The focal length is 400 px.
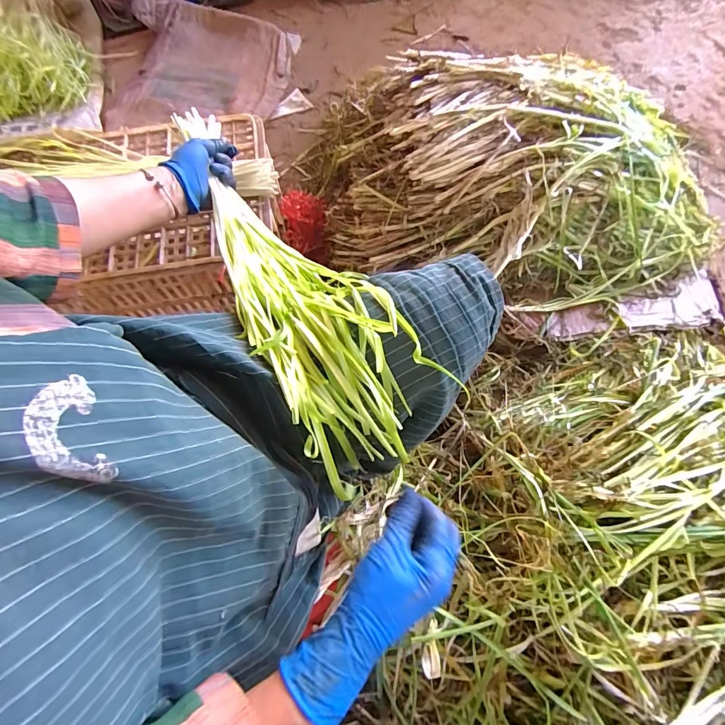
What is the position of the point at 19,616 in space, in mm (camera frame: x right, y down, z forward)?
(-146, 108, 170)

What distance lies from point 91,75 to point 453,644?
5.227 ft

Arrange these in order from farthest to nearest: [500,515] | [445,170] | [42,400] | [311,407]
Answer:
[445,170] > [500,515] > [311,407] > [42,400]

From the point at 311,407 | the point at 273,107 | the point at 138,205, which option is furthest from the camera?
the point at 273,107

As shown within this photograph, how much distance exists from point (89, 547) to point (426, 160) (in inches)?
22.65

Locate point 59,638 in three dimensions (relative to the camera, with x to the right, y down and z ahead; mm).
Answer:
(-139, 127, 183)

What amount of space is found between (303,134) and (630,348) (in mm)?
921

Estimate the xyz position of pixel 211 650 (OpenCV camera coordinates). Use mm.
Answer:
(-118, 224, 310)

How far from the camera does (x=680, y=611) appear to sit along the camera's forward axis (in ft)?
1.554

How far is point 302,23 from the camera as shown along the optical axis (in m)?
1.199

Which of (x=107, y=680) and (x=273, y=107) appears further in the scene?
(x=273, y=107)

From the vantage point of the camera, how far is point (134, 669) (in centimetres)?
23.5

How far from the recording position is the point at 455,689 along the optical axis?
0.487 m

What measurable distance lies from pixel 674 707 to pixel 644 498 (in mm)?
231

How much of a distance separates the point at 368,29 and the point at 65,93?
85.7 centimetres

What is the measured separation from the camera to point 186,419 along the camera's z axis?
0.279m

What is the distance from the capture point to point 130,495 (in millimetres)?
239

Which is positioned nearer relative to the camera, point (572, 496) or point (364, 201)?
point (572, 496)

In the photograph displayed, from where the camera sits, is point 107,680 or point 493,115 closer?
point 107,680

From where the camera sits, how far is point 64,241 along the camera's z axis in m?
0.362

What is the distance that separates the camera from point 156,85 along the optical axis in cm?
112.9

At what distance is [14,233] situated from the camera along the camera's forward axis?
313mm

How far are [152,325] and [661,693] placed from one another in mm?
680
